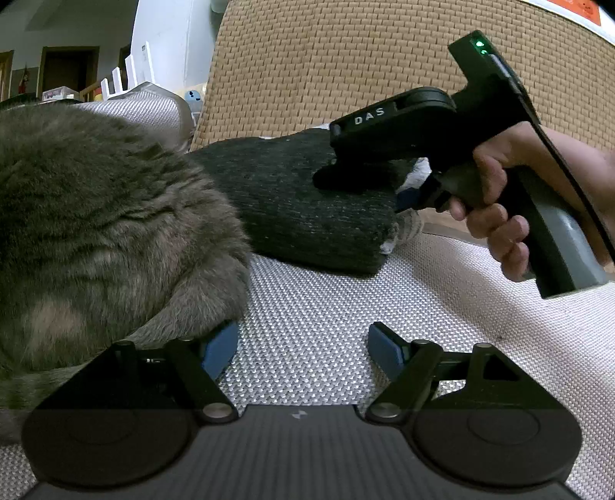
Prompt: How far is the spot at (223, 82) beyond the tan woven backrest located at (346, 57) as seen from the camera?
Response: ~68 millimetres.

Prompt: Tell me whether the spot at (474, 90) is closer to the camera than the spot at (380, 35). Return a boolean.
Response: True

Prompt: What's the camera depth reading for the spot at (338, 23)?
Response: ~321 millimetres.

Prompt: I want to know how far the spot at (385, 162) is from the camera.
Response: ~209 millimetres.

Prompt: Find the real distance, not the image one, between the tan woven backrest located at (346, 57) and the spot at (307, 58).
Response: ~59 millimetres.

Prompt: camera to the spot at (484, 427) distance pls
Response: ~46 millimetres.

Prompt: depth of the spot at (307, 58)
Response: ~352 millimetres.

